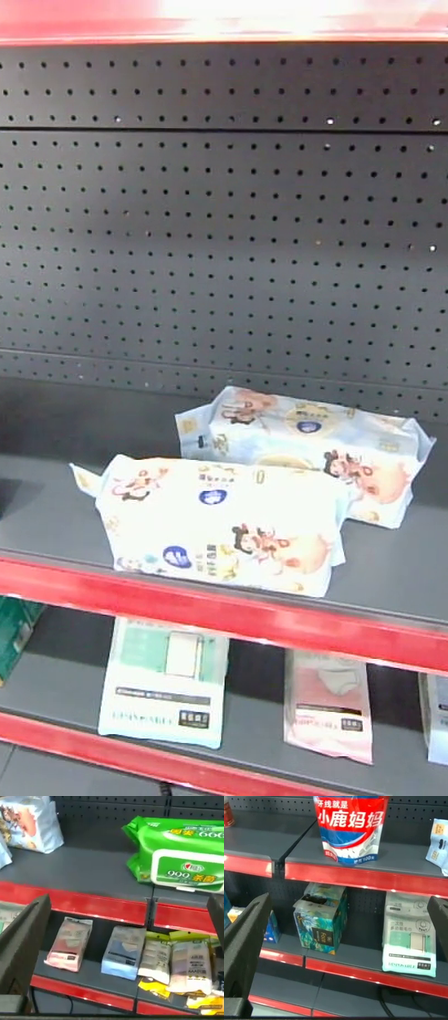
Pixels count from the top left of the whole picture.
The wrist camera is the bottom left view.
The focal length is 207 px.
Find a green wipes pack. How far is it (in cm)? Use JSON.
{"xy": [206, 852], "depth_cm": 27.5}
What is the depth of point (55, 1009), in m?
0.944
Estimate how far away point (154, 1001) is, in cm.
61.5
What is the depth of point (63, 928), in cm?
77.1
